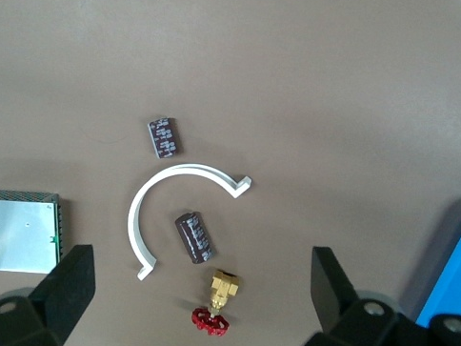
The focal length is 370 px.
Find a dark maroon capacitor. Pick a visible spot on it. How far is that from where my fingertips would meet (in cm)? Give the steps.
Where the fingertips would meet: at (202, 266), depth ≈ 16.4 cm
Dark maroon capacitor: at (190, 227), depth ≈ 47.4 cm
Forward = object depth - fingertip depth = 47.4 - 16.4 = 31.0 cm
Right of the fingertips ≈ -3.6 cm
Down from the fingertips ≈ 6.7 cm
Straight-line distance = √(forward² + right² + down²) = √(31.0² + (-3.6)² + 6.7²) = 31.9 cm
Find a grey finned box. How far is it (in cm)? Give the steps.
Pixel: (10, 228)
Edge pixels: (9, 191), (9, 271)
Span in pixels = 271 - 191 = 80 px
Actual span ≈ 10.5 cm
Distance from the camera = focal length · actual span / span in pixels = 370 · 10.5 / 80 = 48.6 cm
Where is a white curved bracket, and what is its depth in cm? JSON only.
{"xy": [219, 177], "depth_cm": 46.9}
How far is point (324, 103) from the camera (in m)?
0.47
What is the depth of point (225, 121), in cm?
48.1
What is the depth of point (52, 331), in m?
0.12
